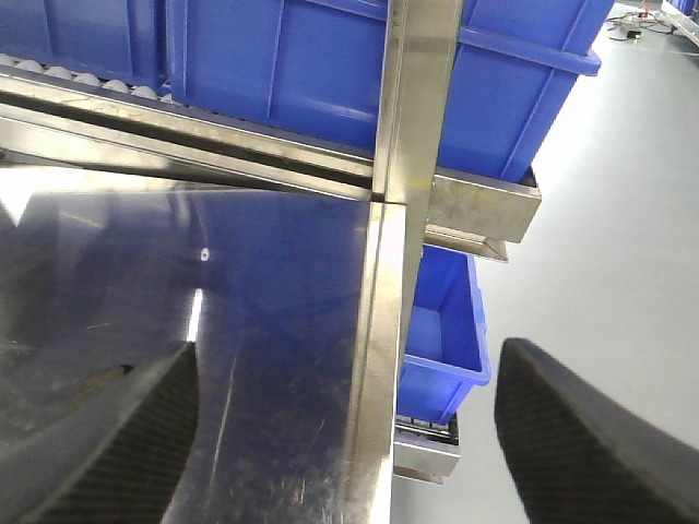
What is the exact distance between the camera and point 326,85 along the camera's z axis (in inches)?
24.49

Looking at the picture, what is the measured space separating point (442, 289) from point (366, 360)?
0.873 meters

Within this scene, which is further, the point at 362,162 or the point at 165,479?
the point at 362,162

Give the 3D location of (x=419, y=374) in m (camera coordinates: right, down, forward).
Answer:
(0.126, 0.231, 0.956)

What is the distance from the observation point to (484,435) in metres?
1.246

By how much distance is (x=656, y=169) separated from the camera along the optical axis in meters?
2.230

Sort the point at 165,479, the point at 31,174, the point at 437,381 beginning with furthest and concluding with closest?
the point at 437,381 → the point at 31,174 → the point at 165,479

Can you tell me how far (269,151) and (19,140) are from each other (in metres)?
0.276

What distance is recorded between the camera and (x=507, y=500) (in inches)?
44.68

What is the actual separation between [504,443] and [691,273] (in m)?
1.938

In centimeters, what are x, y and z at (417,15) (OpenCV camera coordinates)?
(6.0, -20.0, 47.3)

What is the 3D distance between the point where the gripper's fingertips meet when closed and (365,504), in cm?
24.2

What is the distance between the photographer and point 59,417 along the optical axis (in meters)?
0.354

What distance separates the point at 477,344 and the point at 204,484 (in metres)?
0.763

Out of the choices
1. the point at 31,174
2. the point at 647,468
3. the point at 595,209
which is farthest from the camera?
the point at 595,209

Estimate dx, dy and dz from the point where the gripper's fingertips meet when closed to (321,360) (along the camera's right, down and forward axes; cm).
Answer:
(-2.0, 5.8, 28.9)

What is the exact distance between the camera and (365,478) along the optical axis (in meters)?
0.339

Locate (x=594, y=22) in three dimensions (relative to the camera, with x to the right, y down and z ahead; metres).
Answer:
(0.250, -0.226, 0.553)

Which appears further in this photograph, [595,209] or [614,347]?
[595,209]

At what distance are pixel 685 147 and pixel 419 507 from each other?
6.841 feet

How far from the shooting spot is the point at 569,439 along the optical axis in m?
0.088

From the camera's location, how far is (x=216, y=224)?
0.536 metres

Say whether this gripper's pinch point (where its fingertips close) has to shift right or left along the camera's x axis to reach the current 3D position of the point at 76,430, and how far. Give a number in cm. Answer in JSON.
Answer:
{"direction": "left", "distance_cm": 4.0}

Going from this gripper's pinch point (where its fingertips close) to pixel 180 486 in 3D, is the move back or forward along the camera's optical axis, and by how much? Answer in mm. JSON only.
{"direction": "forward", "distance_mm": 206}

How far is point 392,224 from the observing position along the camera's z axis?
1.818 feet

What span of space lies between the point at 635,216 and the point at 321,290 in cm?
184.2

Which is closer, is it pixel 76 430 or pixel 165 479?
pixel 76 430
